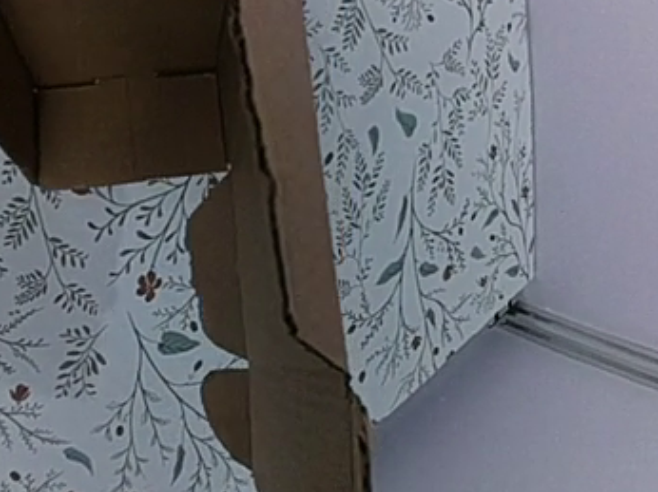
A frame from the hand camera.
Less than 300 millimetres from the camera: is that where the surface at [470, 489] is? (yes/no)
No.

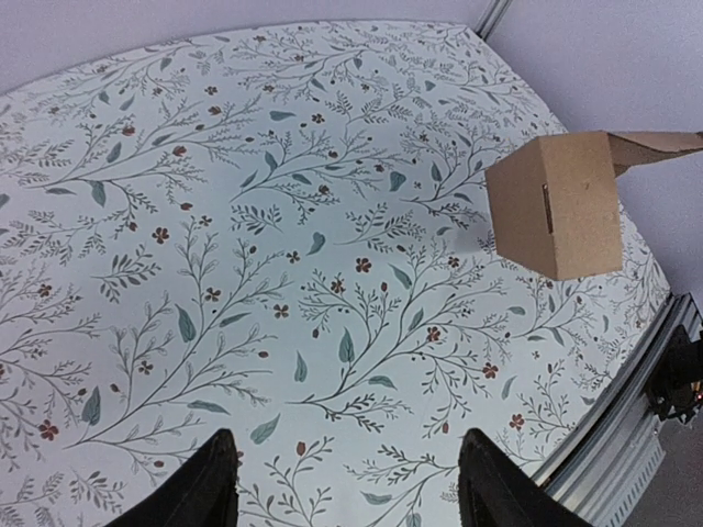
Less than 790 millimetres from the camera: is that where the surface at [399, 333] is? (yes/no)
Yes.

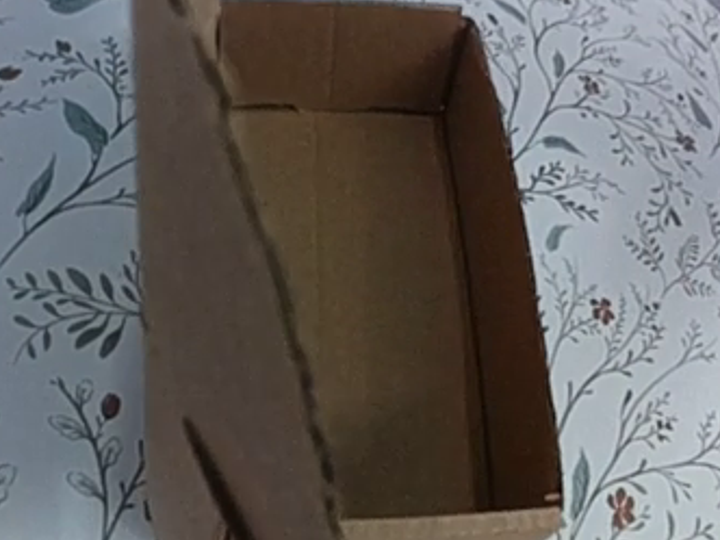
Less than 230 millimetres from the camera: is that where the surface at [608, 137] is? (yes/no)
No.

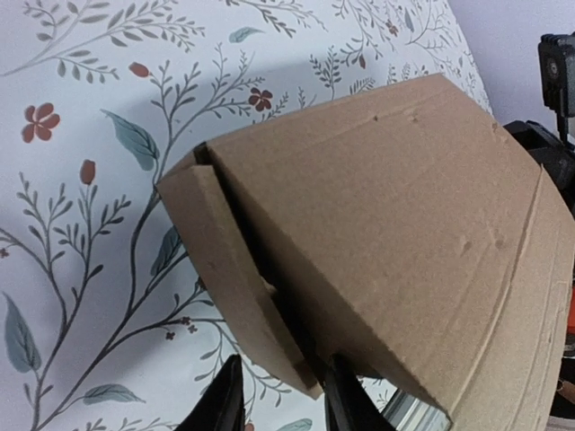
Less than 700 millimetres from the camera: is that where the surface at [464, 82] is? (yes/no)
Yes.

